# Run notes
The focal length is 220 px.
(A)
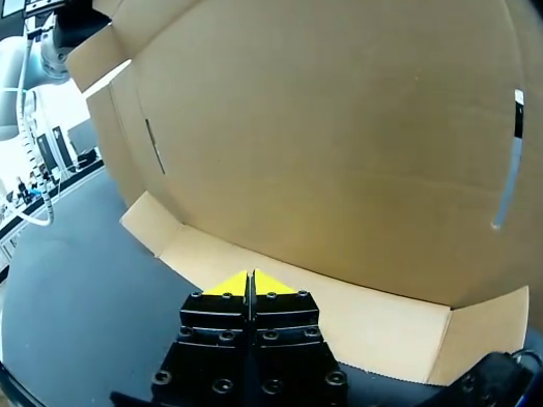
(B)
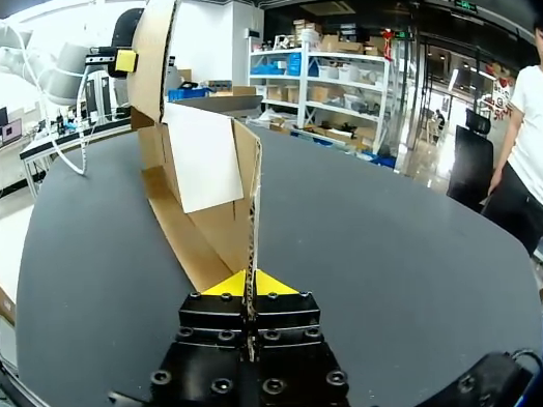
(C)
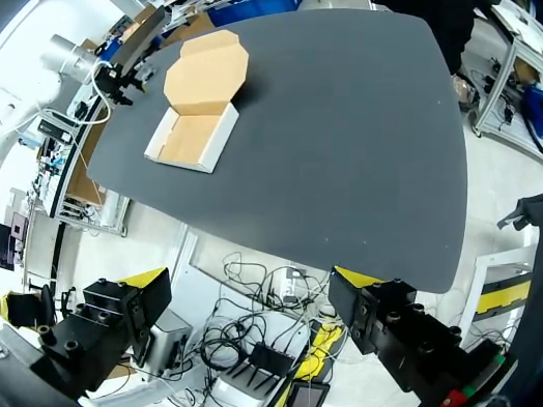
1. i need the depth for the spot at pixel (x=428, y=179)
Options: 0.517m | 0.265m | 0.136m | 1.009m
0.265m
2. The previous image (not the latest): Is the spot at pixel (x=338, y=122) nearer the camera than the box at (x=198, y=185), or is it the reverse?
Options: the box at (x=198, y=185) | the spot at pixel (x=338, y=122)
the box at (x=198, y=185)
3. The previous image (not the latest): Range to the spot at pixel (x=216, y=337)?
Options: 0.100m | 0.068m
0.068m
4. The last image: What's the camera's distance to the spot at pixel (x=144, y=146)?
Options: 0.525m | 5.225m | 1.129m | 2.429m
0.525m
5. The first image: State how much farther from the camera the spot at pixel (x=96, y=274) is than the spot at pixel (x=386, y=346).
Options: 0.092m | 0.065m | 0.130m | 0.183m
0.065m
